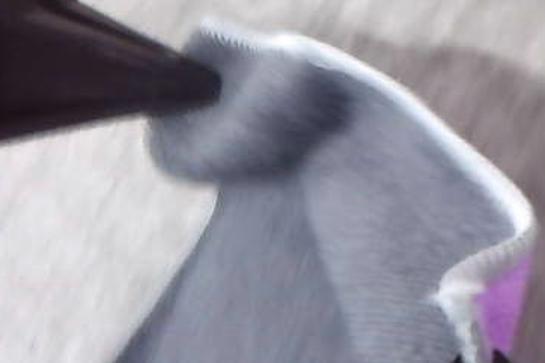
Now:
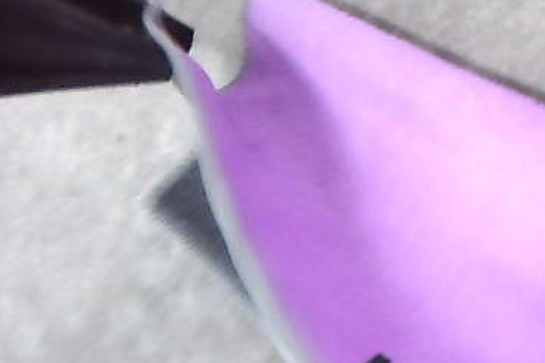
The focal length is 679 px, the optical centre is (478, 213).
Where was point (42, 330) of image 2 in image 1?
out of view
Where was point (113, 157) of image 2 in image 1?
out of view
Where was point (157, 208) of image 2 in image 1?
out of view
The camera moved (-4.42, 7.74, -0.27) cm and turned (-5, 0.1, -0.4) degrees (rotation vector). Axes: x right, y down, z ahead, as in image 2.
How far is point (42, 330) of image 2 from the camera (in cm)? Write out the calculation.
Match in image 1: out of view, so can't triangulate
Depth by eye ≈ 35.0 cm
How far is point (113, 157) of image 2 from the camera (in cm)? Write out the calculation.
Match in image 1: out of view, so can't triangulate
Depth by eye ≈ 36.0 cm
